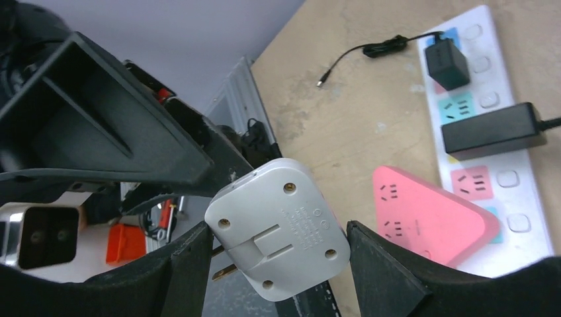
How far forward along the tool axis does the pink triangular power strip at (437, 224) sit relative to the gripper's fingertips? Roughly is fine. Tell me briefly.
66 mm or so.
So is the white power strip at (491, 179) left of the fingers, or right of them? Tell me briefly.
Right for the white power strip at (491, 179).
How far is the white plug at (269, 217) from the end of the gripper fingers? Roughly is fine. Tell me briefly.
About 32 mm from the white plug at (269, 217).
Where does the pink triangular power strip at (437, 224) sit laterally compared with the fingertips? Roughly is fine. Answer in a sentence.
That's 152 mm to the right.
